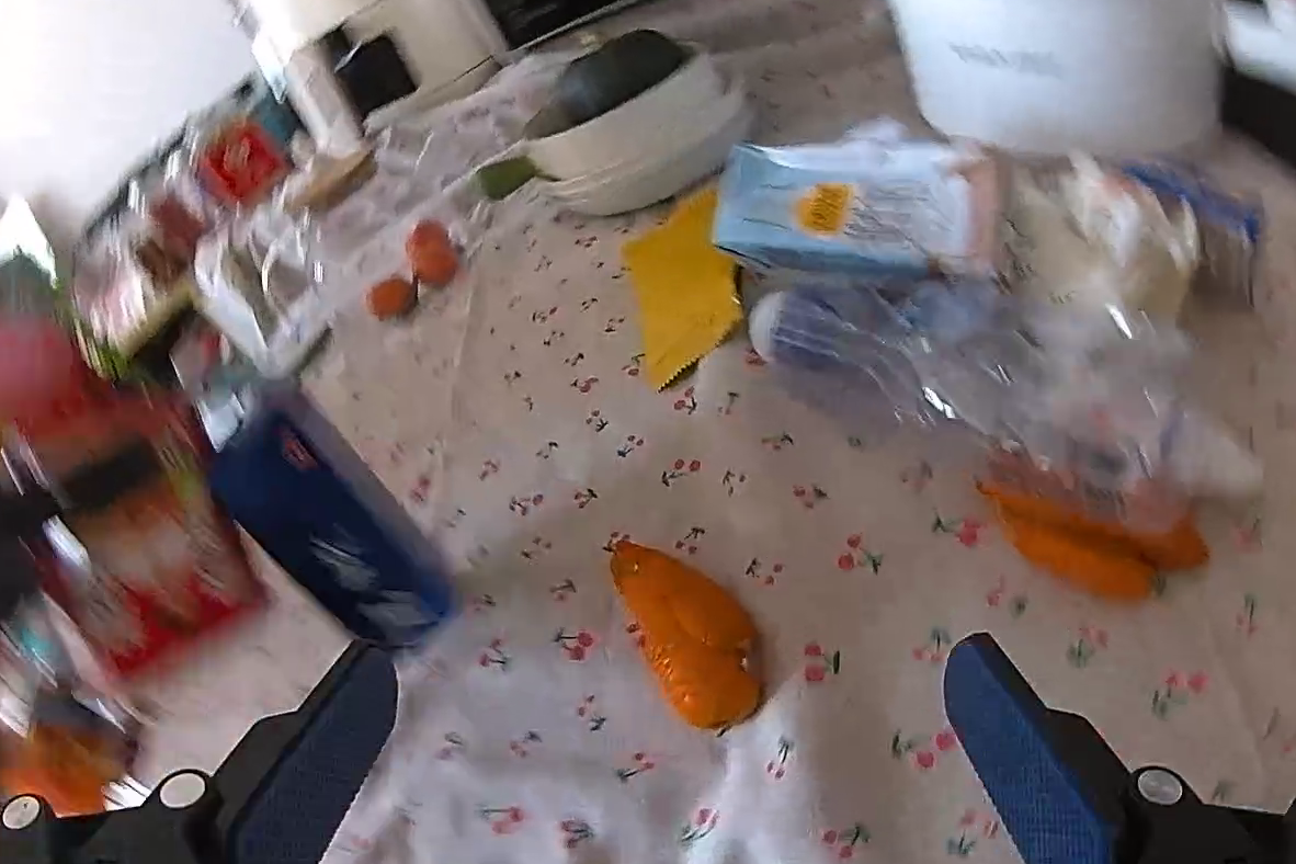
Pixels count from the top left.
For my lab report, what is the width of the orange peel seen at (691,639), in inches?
roughly 1.4 inches
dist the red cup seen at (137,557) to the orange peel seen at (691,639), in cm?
roughly 17.5 centimetres
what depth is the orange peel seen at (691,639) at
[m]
roughly 0.207 metres
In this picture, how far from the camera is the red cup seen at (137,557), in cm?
roughly 15.3 centimetres
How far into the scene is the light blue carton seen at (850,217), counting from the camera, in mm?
roughly 238 millimetres
